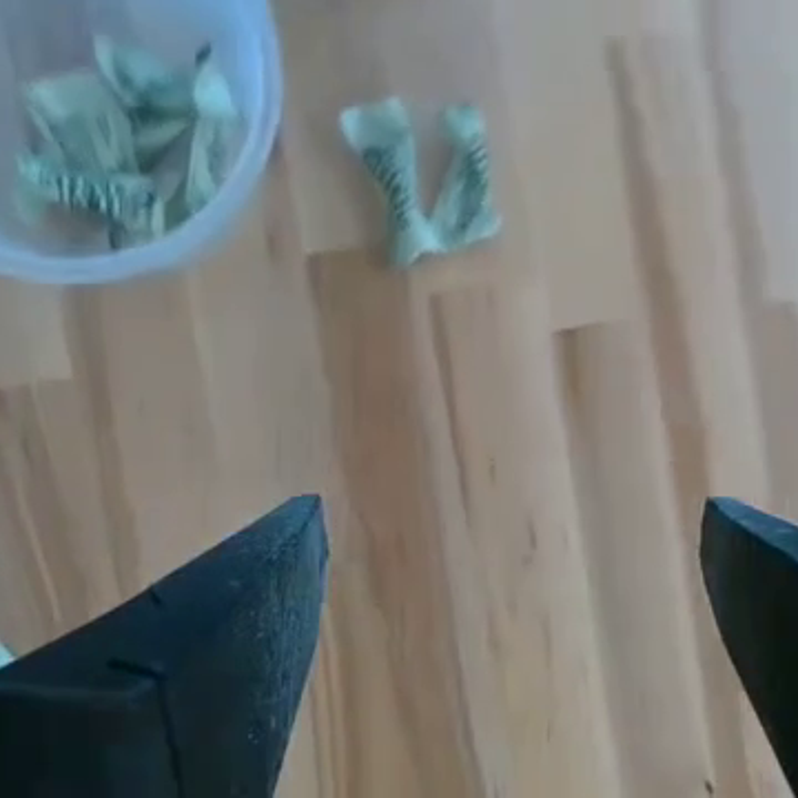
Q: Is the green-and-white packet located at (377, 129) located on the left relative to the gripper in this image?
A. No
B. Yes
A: B
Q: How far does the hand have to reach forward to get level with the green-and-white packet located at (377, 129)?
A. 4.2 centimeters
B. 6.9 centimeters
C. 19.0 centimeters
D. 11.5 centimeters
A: C
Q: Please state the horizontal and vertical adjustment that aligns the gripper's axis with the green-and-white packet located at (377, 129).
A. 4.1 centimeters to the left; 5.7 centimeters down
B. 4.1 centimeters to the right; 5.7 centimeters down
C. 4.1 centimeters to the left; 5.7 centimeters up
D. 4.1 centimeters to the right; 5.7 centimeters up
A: C
